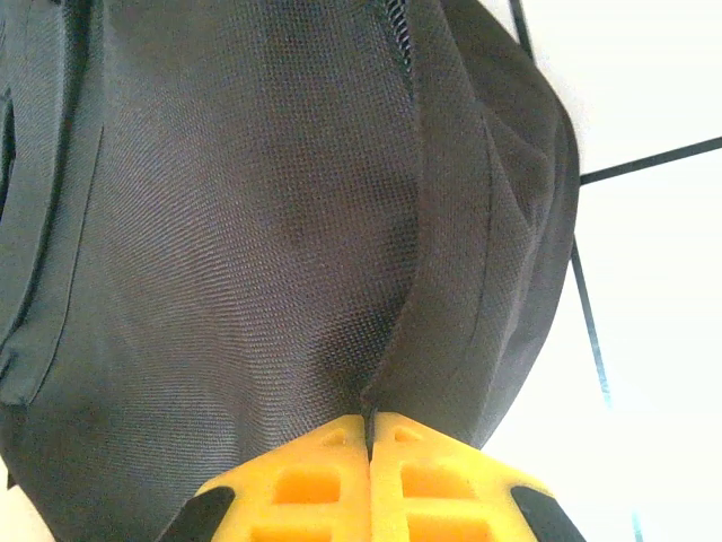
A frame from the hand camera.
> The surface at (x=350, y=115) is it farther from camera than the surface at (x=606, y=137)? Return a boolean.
False
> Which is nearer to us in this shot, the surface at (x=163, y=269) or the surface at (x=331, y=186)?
The surface at (x=331, y=186).
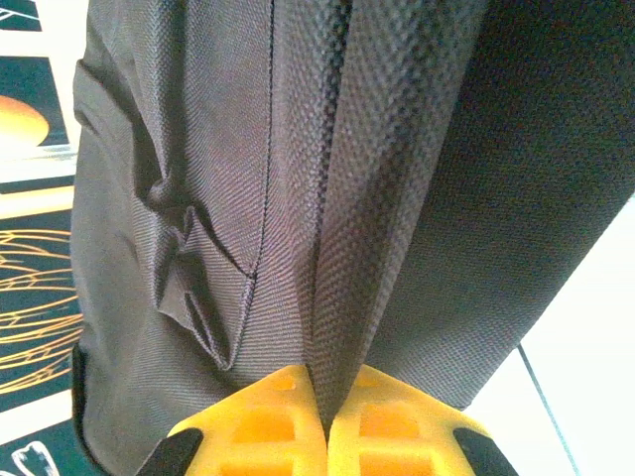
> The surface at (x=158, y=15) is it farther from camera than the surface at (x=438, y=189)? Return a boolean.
True
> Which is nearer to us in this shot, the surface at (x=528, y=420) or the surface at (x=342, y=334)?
The surface at (x=342, y=334).
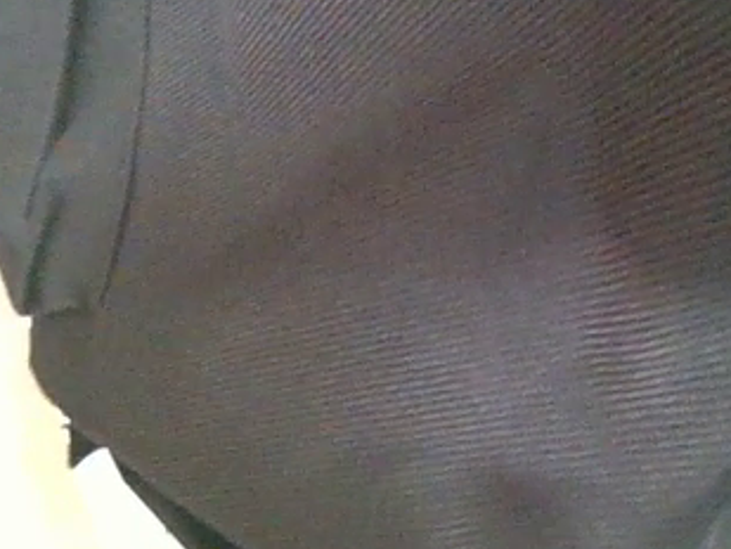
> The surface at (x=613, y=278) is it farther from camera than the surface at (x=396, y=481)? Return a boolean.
False
